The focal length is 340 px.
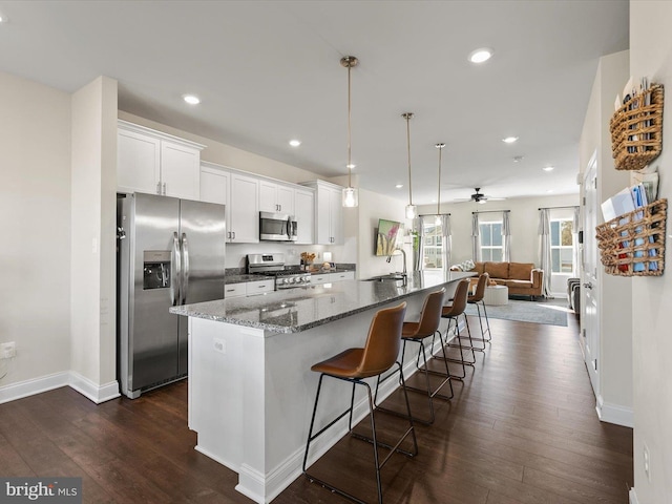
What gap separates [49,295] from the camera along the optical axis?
3.19 meters

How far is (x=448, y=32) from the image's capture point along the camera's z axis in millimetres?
2326

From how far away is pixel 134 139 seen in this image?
3.34 metres

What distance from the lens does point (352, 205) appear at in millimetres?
3014

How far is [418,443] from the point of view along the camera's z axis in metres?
2.31

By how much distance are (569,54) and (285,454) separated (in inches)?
135

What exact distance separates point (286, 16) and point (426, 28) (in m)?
0.94

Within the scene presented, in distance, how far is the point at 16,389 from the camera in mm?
2975

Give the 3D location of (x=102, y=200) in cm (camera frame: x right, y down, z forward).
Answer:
(-206, -46, 300)

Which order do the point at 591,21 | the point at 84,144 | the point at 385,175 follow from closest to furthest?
1. the point at 591,21
2. the point at 84,144
3. the point at 385,175

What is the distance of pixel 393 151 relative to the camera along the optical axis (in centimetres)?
510

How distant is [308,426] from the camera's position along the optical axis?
2084mm

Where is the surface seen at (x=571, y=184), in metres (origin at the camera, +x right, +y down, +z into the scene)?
(5.33, -1.53, 7.68)

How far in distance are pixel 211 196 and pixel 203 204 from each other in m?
0.72

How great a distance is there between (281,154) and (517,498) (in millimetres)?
4869

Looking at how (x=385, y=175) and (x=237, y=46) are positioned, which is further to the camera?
(x=385, y=175)

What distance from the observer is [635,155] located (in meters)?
1.35

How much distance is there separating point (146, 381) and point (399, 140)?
4.02 metres

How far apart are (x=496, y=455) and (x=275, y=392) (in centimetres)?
150

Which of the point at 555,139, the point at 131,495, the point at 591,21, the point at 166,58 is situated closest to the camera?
the point at 131,495

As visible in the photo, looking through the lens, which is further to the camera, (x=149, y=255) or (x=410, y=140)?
(x=410, y=140)

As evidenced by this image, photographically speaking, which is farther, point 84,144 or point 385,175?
point 385,175

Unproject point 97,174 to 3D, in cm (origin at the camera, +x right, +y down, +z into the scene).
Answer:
(-212, -68, 301)
